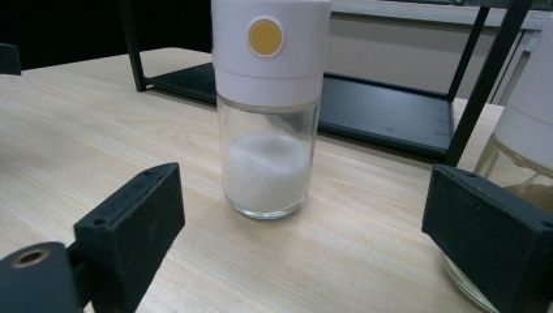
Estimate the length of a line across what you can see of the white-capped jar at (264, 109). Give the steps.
True size ≈ 5.4 cm
Endpoints: (218, 109), (317, 109)
Size in the image = 317 - 218 = 99 px
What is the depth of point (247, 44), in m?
0.126
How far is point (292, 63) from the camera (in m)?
0.130
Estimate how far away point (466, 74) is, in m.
1.375
